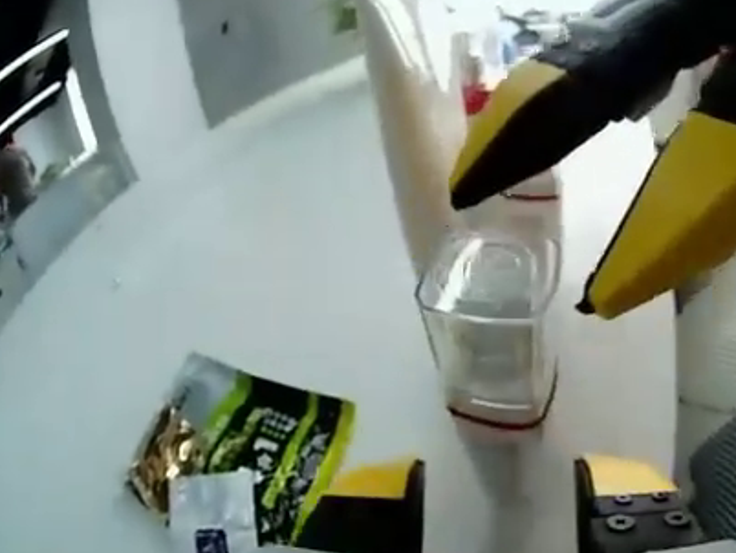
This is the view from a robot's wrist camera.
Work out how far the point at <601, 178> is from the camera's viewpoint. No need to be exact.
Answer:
From the viewpoint of this photo, the point at <601, 178> is 30 cm away.
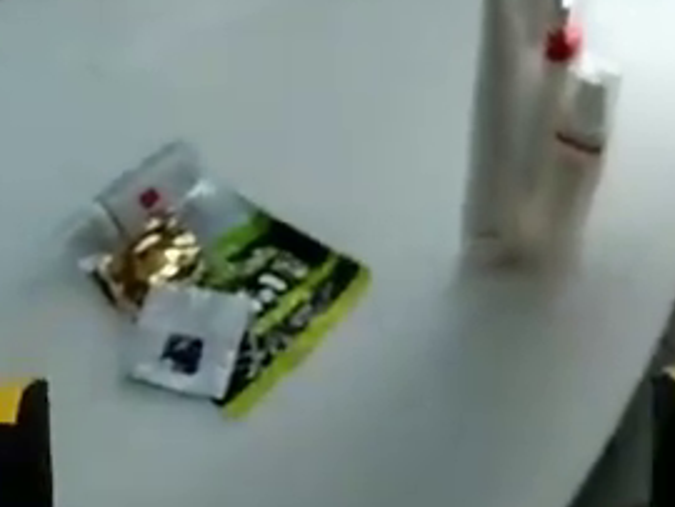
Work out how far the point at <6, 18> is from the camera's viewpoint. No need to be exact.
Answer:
From the viewpoint of this photo, the point at <6, 18> is 71 cm away.
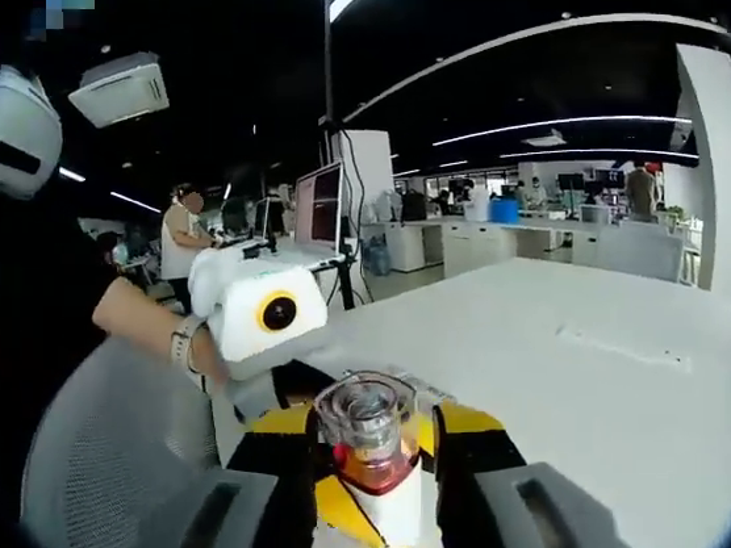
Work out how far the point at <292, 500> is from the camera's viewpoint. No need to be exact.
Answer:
From the viewpoint of this photo, the point at <292, 500> is 5 cm away.
